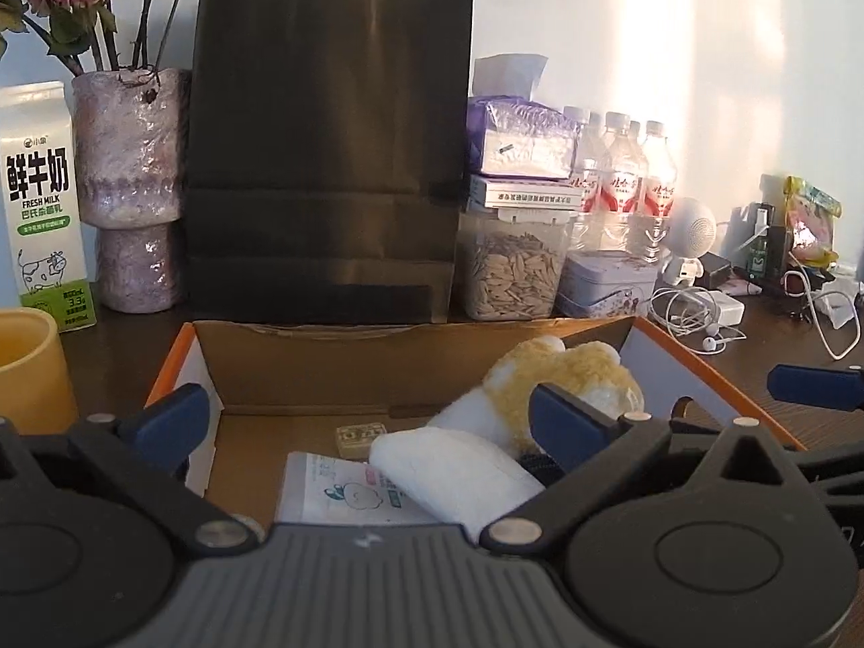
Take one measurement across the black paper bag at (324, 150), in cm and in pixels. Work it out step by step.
Real span ≈ 25.3 cm
Endpoints: (189, 145), (464, 157)
Span in the image = √((464 - 189)² + (157 - 145)²) = 275 px
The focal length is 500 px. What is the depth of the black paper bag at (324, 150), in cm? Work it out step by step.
Depth = focal length × real span / span in the image = 500 × 25.3 / 275 = 46.0 cm
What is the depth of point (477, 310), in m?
0.50
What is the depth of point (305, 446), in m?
0.30
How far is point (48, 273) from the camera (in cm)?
39.1
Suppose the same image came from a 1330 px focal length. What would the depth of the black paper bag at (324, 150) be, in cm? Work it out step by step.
Depth = focal length × real span / span in the image = 1330 × 25.3 / 275 = 122.4 cm
